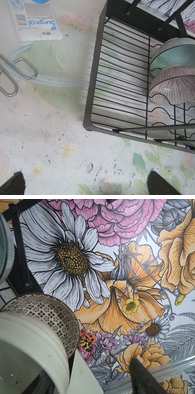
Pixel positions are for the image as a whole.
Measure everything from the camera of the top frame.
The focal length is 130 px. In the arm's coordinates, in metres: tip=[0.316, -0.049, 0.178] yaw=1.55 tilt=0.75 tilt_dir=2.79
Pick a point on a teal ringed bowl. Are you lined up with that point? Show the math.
Teal ringed bowl: pixel (177, 56)
Where the gripper would land if lowered vertically: (61, 156)
Offset right in the image ≈ 0.277 m
Offset up in the image ≈ 0.223 m
Image right, in the arm's axes = (cos(yaw), sin(yaw)) = (cos(1.55), sin(1.55)) = (0.021, 1.000)
Image up, in the arm's axes = (-sin(yaw), cos(yaw)) = (-1.000, 0.021)
Move = offset right × image right + offset up × image up = 0.277 × (0.021, 1.000) + 0.223 × (-1.000, 0.021) = (-0.217, 0.282) m
New position = tip + move = (0.316, -0.049) + (-0.217, 0.282) = (0.099, 0.233) m
Distance to move = √((-0.217)² + 0.282²) = 0.356 m
Lined up (within 0.02 m)? 0.356 ≥ 0.02, so no
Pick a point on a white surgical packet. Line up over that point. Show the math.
White surgical packet: pixel (36, 21)
Where the gripper would land if lowered vertically: (61, 156)
Offset right in the image ≈ -0.069 m
Offset up in the image ≈ 0.270 m
Image right, in the arm's axes = (cos(yaw), sin(yaw)) = (cos(1.55), sin(1.55)) = (0.021, 1.000)
Image up, in the arm's axes = (-sin(yaw), cos(yaw)) = (-1.000, 0.021)
Move = offset right × image right + offset up × image up = -0.069 × (0.021, 1.000) + 0.270 × (-1.000, 0.021) = (-0.271, -0.063) m
New position = tip + move = (0.316, -0.049) + (-0.271, -0.063) = (0.045, -0.112) m
Distance to move = √((-0.271)² + (-0.063)²) = 0.278 m
Lined up before the move (within 0.02 m)? 0.278 ≥ 0.02, so no
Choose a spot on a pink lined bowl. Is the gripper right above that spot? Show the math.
Pink lined bowl: pixel (177, 85)
Where the gripper would land if lowered vertically: (61, 156)
Offset right in the image ≈ 0.274 m
Offset up in the image ≈ 0.152 m
Image right, in the arm's axes = (cos(yaw), sin(yaw)) = (cos(1.55), sin(1.55)) = (0.021, 1.000)
Image up, in the arm's axes = (-sin(yaw), cos(yaw)) = (-1.000, 0.021)
Move = offset right × image right + offset up × image up = 0.274 × (0.021, 1.000) + 0.152 × (-1.000, 0.021) = (-0.146, 0.277) m
New position = tip + move = (0.316, -0.049) + (-0.146, 0.277) = (0.170, 0.228) m
Distance to move = √((-0.146)² + 0.277²) = 0.313 m
Lined up (within 0.02 m)? 0.313 ≥ 0.02, so no
